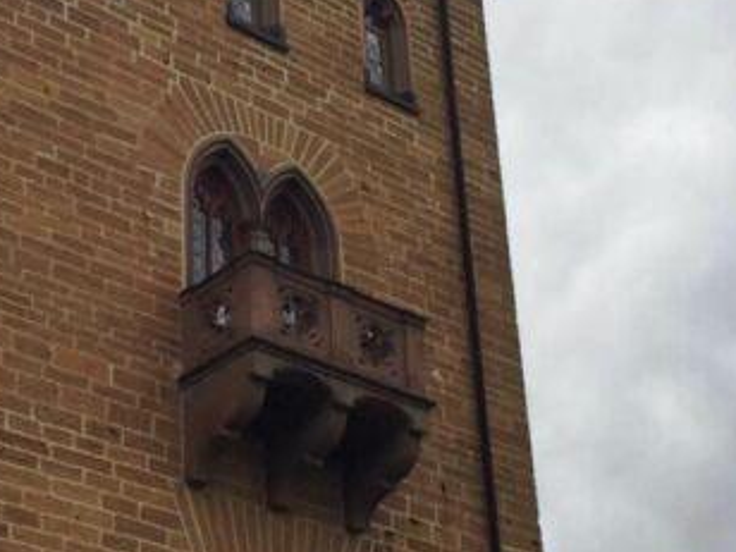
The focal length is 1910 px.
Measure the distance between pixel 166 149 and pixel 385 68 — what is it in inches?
158

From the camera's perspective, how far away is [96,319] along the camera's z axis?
15.2 meters

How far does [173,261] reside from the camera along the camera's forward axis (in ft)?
52.8

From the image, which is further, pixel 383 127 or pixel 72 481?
pixel 383 127

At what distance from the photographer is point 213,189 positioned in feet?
56.4

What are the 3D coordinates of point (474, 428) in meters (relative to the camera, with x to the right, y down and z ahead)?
(0.99, 1.43, 17.83)

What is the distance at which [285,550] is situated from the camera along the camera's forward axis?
15493mm

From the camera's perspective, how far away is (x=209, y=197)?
56.2 ft

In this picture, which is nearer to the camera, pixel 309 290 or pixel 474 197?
pixel 309 290

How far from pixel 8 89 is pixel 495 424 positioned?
5625 mm

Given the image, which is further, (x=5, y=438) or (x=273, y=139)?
(x=273, y=139)

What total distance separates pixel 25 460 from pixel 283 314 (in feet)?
8.16

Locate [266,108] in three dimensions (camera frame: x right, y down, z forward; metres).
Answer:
(-0.95, -1.56, 17.85)

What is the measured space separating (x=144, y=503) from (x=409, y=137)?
237 inches

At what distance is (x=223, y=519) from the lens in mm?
15203

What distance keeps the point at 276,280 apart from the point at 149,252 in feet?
4.28

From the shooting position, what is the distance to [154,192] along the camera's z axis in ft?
53.4

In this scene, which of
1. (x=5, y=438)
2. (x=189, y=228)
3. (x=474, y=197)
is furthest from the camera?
(x=474, y=197)

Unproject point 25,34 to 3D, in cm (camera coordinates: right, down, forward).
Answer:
(-289, -204, 1607)

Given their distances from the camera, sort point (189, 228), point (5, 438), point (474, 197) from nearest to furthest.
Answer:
point (5, 438) < point (189, 228) < point (474, 197)

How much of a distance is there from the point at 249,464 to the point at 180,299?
1.50 meters

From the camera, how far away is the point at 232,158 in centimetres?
1727

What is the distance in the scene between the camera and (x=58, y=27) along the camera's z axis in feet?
53.8
